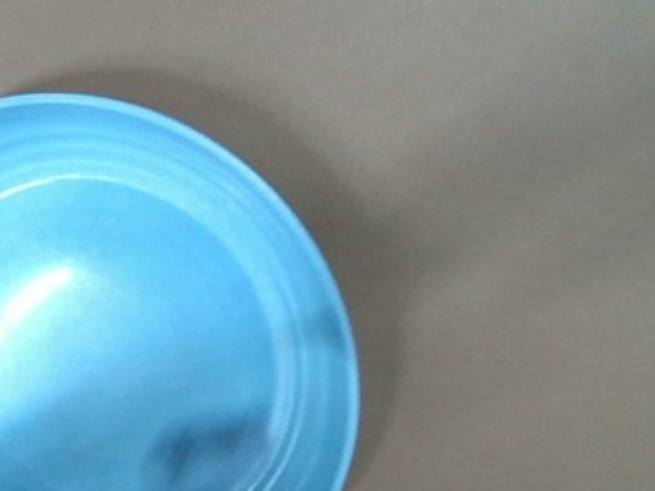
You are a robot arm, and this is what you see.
Checking: how far is the surface at 574,441 from the surface at 28,458? Use centimetres. Roughly is fine. Say it as you would aloud. Twenty centimetres.
Work out how far the surface at 353,421 is from the surface at 539,170. Use centimetres. Roughly is fine. Say it as you would aloud. Ten centimetres.
Can you estimate how far the surface at 149,384 is from the surface at 324,2? Use centimetres. Roughly is fine. Say it as you would aloud. Fifteen centimetres.
Tell me how far into the scene the surface at 28,458 sits, measured from the camera. Use centimetres. Roughly is fine. Say it as you would aloud. Twenty-eight centimetres.
Along the viewing direction, how far away is the surface at 149,384? Use centimetres. Roughly is fine. Say it as you would aloud. Twenty-seven centimetres.
depth of the surface at 574,441
Use centimetres. Roughly is fine. Say it as you would aloud. Twenty-seven centimetres.
Please report the distance between the lens and the surface at 539,170. Use centimetres. Roughly is fine. Say it as you would aloud. Twenty-six centimetres.
What is the depth value of the surface at 324,2? Use centimetres. Roughly is fine. Say it as you would aloud. Twenty-five centimetres.
